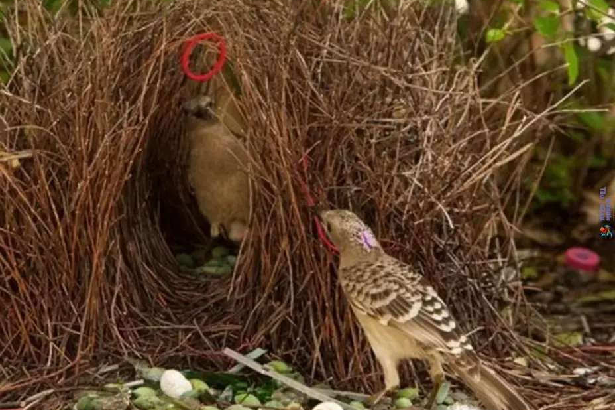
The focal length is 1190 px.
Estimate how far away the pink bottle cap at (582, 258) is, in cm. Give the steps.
Endpoints: (564, 255), (599, 261)
True size ≈ 11.8 cm
Size in pixels = sqrt((599 - 564)^2 + (261 - 255)^2) = 36 px
Distance from the camera = focal length * true size / size in pixels = 1190 * 11.8 / 36 = 390.1 cm
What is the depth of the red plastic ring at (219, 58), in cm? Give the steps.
Endpoints: (203, 32), (203, 81)
True size ≈ 11.9 cm
Size in pixels = 81 - 32 = 49 px
Distance from the camera = focal length * true size / size in pixels = 1190 * 11.9 / 49 = 289.0 cm
